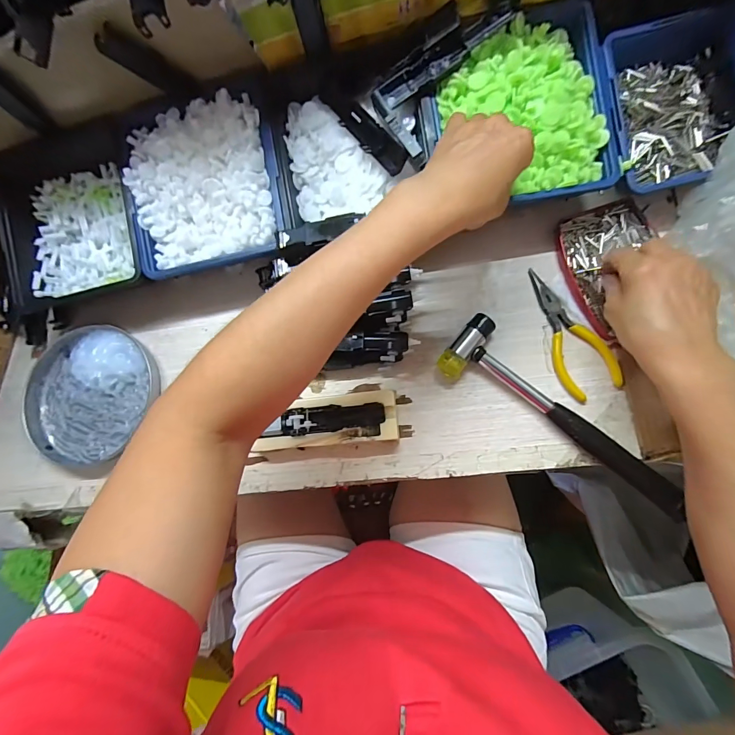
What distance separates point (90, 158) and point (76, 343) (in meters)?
0.215

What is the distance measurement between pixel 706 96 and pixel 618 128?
8.8cm

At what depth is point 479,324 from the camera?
0.343 metres

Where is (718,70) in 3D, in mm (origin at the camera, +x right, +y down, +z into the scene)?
(307, -260, 330)

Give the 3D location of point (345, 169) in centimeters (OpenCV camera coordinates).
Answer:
(-2.1, -18.6, 35.6)

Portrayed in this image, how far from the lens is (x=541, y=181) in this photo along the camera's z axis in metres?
0.319

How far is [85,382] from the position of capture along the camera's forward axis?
1.316ft

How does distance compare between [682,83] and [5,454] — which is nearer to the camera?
[682,83]

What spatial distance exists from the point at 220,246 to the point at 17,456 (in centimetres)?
31.8

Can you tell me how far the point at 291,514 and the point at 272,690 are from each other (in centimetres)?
33.0

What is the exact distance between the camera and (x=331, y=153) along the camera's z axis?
355 mm

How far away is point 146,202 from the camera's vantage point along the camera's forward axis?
1.183 ft

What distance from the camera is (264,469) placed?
1.204 ft

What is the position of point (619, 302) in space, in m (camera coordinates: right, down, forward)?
(0.193, -0.050, 0.289)

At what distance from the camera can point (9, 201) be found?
1.273 feet

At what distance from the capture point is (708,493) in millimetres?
256

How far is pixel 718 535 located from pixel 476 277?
270 millimetres

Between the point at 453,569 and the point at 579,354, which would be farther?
the point at 453,569

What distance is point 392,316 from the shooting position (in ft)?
1.070

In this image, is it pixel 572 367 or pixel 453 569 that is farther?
pixel 453 569

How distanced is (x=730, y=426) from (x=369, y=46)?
416 millimetres
